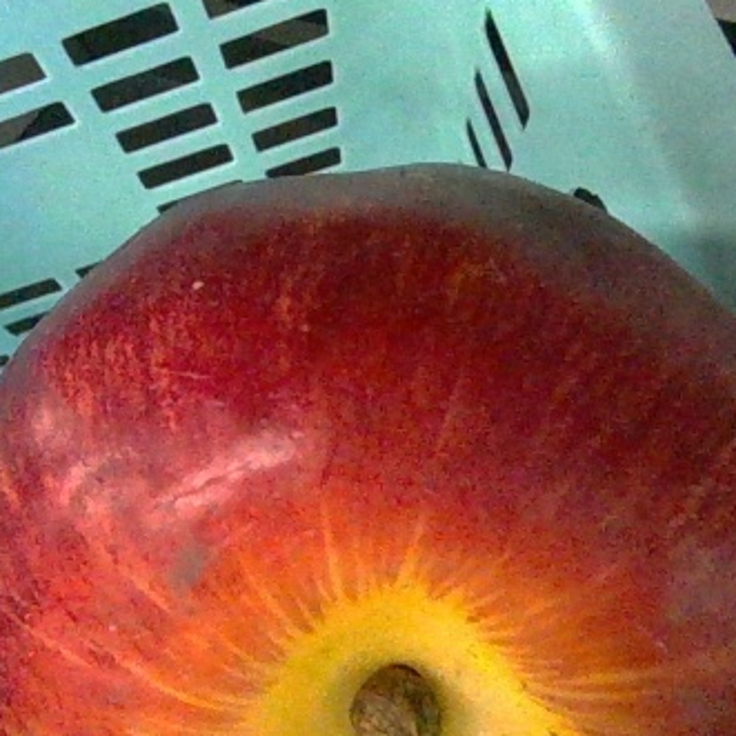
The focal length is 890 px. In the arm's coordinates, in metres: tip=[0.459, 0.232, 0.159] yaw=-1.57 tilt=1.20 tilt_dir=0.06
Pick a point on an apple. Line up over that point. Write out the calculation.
Apple: at (408, 563)
Going straight down, the gripper lands at: (366, 593)
Error right in the picture ≈ 0.004 m
Error up in the picture ≈ -0.016 m (measured parallel to the ground, though from here the point appears above the landing spot)
Picture right, in the arm's axes = (cos(yaw), sin(yaw)) = (cos(-1.57), sin(-1.57)) = (0.001, -1.000)
Picture up, in the arm's axes = (-sin(yaw), cos(yaw)) = (1.000, 0.001)
Move = error right × picture right + error up × picture up = 0.004 × (0.001, -1.000) + (-0.016) × (1.000, 0.001) = (-0.016, -0.004) m
New position = tip + move = (0.459, 0.232) + (-0.016, -0.004) = (0.443, 0.228) m
Length of the move = √((-0.016)² + (-0.004)²) = 0.016 m
Lined up before the move (within 0.02 m)? 0.016 < 0.02, so yes
